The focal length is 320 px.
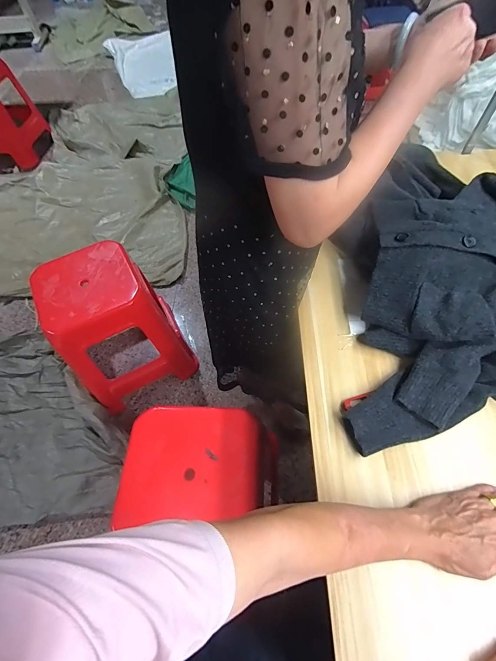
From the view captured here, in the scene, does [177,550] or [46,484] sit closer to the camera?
[177,550]

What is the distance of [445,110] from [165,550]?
2495 mm

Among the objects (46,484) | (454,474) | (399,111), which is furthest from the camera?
(46,484)

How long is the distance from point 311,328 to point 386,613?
0.42 metres

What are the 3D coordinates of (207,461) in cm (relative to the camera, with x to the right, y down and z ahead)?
(-9.0, 29.3, 71.2)

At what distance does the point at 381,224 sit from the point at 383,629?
616 mm

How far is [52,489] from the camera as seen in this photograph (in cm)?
113.5

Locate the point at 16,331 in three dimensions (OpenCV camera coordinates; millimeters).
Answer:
(-1068, 3, 1467)

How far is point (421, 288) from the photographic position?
1.779 ft

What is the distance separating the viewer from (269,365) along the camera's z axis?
1.06m

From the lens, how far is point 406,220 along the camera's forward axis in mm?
600

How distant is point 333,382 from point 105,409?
96.2cm

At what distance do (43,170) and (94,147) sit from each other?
0.38m

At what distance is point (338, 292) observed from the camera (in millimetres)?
658

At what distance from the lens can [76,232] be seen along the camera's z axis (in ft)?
5.81

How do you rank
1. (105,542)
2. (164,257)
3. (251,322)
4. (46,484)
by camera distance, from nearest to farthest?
(105,542), (251,322), (46,484), (164,257)

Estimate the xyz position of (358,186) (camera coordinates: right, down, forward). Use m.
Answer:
(0.123, -0.161, 0.354)

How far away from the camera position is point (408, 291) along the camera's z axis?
0.55m

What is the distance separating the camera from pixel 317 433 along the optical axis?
0.52 metres

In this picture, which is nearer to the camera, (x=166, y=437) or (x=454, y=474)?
(x=454, y=474)

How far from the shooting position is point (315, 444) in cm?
51.1

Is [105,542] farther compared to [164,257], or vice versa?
[164,257]

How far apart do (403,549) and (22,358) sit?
1.53 metres
